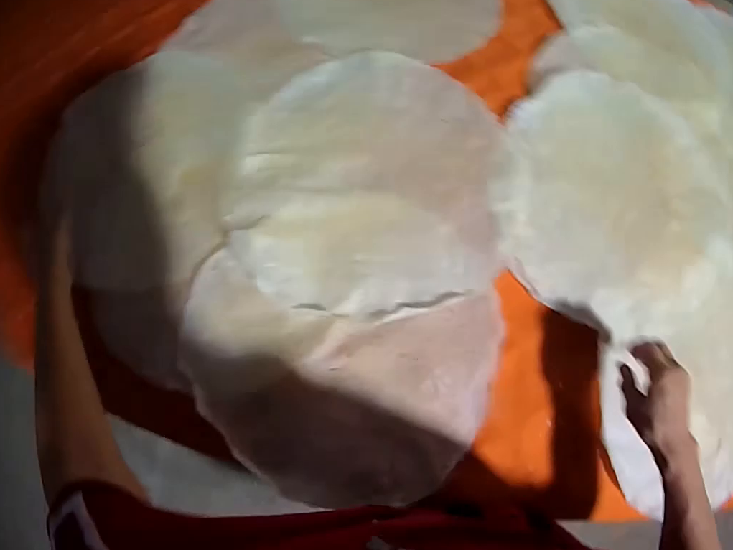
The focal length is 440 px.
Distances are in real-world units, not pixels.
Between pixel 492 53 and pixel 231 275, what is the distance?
0.479 metres

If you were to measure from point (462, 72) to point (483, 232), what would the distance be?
0.233 m

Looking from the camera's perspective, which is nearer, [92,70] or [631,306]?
[631,306]

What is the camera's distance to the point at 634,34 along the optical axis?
568 millimetres

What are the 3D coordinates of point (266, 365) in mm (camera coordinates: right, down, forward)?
(-112, 104, 485)

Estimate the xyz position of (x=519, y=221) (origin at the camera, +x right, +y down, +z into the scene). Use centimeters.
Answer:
(19.1, -6.3, 52.5)

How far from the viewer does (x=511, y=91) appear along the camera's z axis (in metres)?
0.551

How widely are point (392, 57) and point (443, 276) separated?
31.5cm

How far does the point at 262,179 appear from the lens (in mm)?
533

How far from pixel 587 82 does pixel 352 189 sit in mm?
398

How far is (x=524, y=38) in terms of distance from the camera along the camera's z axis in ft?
1.904

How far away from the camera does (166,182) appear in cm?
52.3

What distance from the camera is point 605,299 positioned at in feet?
1.632

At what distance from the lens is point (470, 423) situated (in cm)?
47.4

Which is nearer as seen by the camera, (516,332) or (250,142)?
(516,332)

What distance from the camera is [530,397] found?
47.8cm

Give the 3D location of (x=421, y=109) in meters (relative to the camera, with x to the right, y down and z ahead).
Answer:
(0.075, -0.216, 0.549)

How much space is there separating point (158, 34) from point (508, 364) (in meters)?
0.708

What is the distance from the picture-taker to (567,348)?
495 millimetres

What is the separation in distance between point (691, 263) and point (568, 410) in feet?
0.908

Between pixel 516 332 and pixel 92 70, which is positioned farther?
pixel 92 70
